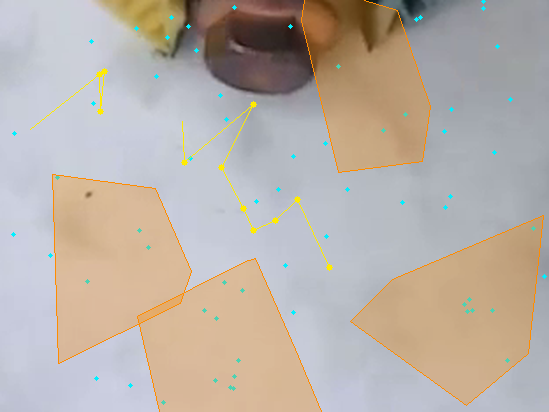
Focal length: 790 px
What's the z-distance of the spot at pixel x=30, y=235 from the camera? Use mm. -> 128
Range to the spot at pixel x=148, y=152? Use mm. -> 128
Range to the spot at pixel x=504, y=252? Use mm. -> 120
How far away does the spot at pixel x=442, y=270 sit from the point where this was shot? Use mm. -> 121
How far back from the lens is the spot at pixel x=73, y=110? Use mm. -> 130
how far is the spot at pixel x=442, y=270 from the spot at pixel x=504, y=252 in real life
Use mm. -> 10
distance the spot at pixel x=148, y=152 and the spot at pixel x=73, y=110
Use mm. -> 15
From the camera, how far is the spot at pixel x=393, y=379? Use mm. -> 118
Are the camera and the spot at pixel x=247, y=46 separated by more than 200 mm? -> nope
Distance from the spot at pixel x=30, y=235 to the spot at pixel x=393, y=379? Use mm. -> 61
